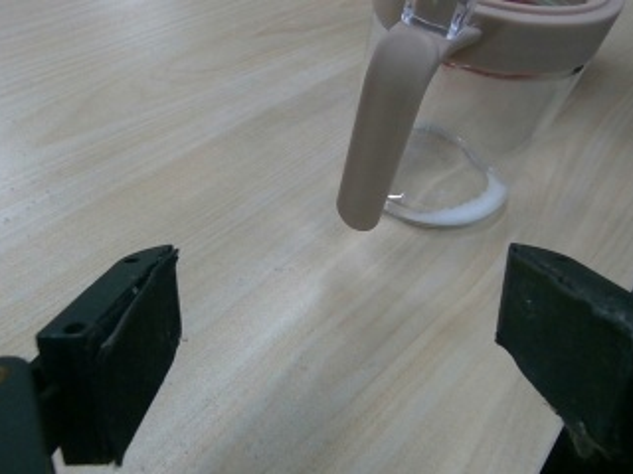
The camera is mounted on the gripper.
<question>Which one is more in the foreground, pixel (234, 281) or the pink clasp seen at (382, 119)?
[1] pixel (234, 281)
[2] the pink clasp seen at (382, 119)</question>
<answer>[2] the pink clasp seen at (382, 119)</answer>
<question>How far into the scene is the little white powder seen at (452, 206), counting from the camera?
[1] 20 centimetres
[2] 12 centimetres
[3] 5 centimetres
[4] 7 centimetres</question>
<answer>[1] 20 centimetres</answer>
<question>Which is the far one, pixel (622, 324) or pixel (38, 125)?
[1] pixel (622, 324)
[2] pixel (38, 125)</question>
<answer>[2] pixel (38, 125)</answer>
